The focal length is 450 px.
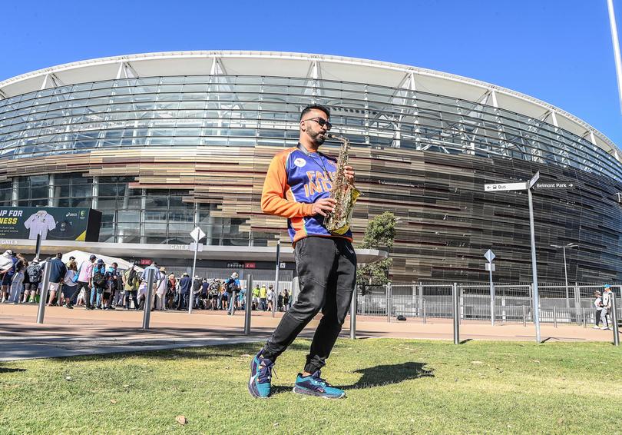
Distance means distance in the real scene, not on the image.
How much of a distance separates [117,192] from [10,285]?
22146mm

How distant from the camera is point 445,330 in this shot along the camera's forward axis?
12.8 m

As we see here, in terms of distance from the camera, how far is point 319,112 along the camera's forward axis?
3.37 meters

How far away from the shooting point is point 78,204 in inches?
1527

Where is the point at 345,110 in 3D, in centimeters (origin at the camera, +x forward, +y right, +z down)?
(3969, 299, -939)

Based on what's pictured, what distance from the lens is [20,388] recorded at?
2.47 meters

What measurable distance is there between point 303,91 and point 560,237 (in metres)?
27.2

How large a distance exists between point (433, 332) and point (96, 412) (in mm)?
10689

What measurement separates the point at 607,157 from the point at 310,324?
2010 inches

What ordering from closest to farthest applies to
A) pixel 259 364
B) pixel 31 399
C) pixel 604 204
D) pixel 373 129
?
pixel 31 399
pixel 259 364
pixel 373 129
pixel 604 204

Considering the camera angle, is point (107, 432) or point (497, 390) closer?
point (107, 432)

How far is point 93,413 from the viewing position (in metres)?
2.10

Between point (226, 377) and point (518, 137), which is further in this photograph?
point (518, 137)

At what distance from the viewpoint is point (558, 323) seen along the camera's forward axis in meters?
16.9

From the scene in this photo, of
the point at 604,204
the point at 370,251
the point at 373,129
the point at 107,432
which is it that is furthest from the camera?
the point at 604,204

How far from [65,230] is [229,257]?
39.2ft

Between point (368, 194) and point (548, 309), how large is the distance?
20052mm

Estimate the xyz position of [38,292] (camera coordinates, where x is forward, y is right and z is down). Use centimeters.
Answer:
(1792, -1077, 296)

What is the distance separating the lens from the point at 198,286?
2258cm

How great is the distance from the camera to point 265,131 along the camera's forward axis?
37938mm

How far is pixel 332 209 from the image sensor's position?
287cm

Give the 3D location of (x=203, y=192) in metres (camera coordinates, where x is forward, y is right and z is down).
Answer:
(36.22, -8.63, -2.00)

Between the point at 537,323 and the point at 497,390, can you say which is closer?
the point at 497,390
